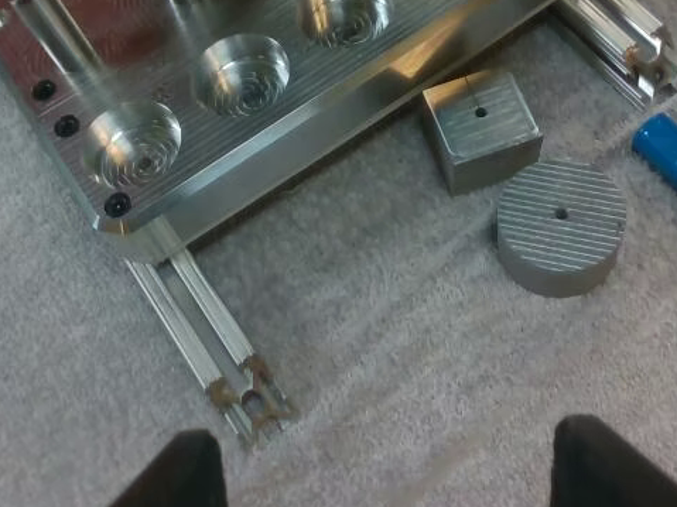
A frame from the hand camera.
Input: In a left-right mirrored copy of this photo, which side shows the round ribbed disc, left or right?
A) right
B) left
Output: B
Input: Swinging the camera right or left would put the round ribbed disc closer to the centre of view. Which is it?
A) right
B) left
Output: A
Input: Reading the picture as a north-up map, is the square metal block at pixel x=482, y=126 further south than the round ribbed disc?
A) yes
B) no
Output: B
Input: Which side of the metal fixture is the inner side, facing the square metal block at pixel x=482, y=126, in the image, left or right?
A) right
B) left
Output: A
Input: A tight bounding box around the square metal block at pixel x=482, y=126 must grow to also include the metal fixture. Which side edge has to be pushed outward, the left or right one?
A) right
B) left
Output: B
